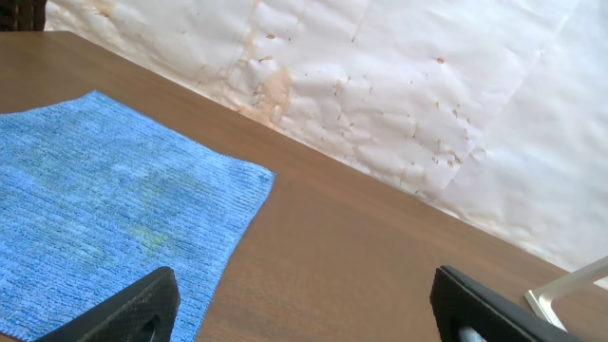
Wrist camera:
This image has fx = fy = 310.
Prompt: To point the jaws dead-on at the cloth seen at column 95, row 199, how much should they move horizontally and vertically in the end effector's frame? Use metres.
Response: In the gripper's own frame, pointing the fingers straight at the cloth seen at column 95, row 199 calls for a shift of 0.212 m to the left and 0.084 m down.

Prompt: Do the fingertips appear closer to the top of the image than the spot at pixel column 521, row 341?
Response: Yes.

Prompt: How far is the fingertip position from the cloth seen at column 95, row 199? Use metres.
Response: The fingertips are 0.287 m from the cloth seen at column 95, row 199.

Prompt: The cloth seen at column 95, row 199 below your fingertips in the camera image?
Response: No.

